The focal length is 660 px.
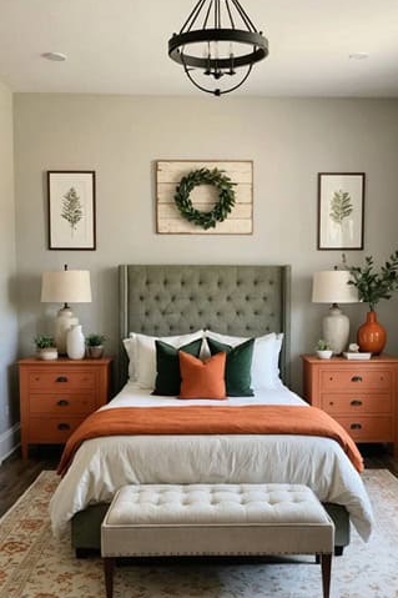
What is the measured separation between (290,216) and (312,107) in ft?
3.19

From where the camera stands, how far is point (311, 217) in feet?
19.3

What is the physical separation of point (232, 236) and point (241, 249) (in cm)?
14

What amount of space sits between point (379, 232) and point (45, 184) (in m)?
3.02

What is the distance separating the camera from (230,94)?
577cm

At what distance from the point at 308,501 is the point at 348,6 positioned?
2778mm

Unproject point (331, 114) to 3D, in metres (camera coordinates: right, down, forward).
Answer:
(1.17, -1.64, 5.87)

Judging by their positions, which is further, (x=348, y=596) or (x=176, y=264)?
(x=176, y=264)

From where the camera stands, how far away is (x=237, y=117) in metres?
5.84

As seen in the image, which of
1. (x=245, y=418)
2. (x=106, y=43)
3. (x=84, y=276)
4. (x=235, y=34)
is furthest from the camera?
(x=84, y=276)

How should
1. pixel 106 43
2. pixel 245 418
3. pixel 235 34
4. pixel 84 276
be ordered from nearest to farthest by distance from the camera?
1. pixel 235 34
2. pixel 245 418
3. pixel 106 43
4. pixel 84 276

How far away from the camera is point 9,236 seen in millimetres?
5712

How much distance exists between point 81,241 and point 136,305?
761mm

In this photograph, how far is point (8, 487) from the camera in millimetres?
4660

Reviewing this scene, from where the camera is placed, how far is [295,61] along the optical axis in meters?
4.84

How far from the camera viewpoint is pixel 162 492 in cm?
321

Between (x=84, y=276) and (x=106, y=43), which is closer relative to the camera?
(x=106, y=43)

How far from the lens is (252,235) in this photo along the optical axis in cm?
587

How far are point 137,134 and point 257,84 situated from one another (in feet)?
3.74

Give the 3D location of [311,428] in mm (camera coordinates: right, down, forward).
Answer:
(616, 712, 3557)

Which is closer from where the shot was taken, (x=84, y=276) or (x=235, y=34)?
(x=235, y=34)

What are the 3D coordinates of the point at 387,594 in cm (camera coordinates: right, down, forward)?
(90, 141, 305)

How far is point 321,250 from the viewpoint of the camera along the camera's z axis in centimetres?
589
